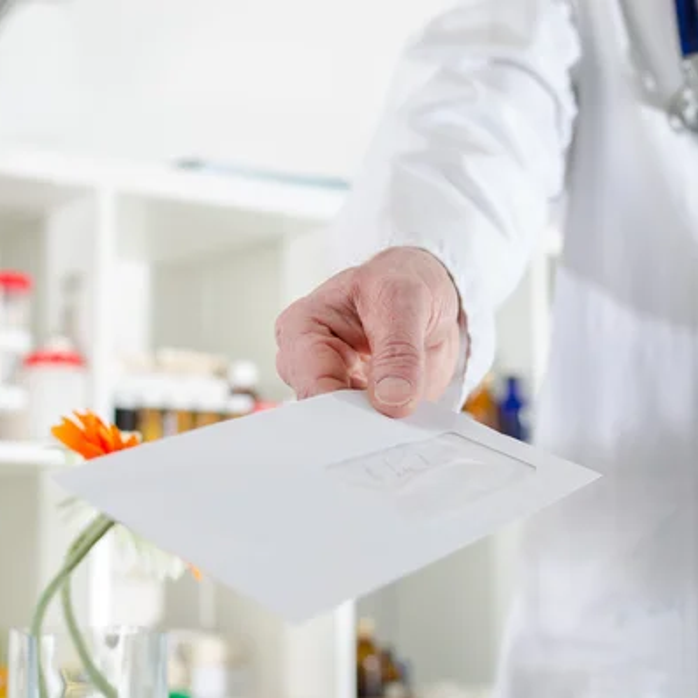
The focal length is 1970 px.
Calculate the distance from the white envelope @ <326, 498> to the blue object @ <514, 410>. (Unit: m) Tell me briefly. Straight line: 1.63 m.
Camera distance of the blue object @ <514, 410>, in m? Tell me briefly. Estimated at 2.43 m.
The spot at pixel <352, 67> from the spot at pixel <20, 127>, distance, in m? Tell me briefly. Roughly 0.48 m.
